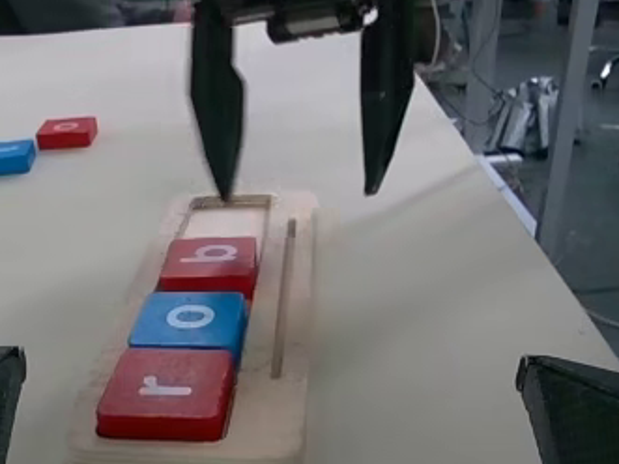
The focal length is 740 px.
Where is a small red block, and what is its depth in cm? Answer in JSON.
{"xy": [165, 393], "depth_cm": 18.2}
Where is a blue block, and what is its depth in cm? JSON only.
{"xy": [176, 319], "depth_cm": 21.2}
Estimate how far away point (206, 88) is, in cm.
25.7
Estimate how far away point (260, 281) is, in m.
0.24
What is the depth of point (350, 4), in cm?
24.5
